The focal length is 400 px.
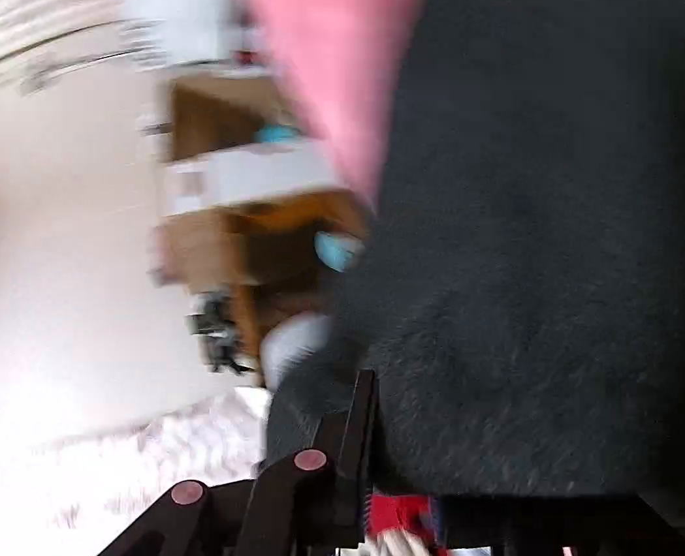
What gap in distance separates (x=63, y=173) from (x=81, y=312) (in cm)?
85.6

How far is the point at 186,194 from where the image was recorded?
1394 millimetres

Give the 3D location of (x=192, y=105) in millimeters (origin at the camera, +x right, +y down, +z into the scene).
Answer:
(-806, -884, 1846)

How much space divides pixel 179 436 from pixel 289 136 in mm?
1341

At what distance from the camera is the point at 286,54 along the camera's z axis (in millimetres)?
357

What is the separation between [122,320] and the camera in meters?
1.726

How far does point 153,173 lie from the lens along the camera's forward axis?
208.7cm

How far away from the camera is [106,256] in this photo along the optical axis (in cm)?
183.9

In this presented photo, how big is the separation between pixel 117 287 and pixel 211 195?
842 mm

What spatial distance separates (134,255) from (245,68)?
1.077 metres

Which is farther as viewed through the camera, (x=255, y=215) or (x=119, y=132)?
(x=119, y=132)

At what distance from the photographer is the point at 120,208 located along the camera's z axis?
1.959 m

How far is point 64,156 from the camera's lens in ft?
5.850

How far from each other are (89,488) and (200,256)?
101.7 cm

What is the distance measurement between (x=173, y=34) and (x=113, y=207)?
998 mm

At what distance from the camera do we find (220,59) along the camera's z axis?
1.606 meters

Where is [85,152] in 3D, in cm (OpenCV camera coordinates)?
(-146.8, -67.9, 182.5)

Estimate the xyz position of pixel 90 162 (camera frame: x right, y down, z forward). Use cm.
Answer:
(-146.7, -63.8, 188.6)

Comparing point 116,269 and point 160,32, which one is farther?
point 116,269

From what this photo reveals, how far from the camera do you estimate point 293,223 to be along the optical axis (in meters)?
1.368

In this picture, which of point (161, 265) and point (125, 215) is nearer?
point (161, 265)
